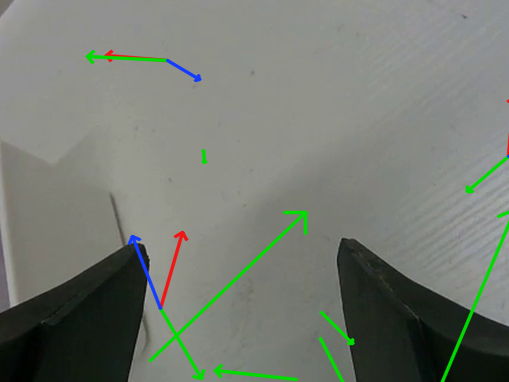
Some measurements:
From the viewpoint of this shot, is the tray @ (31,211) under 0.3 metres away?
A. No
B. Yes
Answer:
B
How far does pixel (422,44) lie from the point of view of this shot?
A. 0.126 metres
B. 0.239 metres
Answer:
B
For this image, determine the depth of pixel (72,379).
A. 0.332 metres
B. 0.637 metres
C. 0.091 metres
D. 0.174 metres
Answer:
C
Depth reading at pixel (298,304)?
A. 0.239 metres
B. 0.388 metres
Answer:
A
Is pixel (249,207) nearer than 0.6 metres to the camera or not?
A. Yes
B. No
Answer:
A
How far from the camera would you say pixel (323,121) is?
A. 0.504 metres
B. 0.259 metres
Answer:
B
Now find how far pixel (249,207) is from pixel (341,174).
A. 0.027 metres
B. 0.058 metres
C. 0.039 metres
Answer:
B
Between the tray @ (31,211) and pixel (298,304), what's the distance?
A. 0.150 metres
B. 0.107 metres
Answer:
A
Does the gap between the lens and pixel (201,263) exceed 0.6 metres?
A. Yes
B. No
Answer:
B
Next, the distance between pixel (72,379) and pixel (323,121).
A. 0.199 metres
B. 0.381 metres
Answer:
A
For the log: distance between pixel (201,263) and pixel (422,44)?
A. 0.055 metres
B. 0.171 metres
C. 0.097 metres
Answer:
B
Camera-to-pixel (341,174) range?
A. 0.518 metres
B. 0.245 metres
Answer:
B
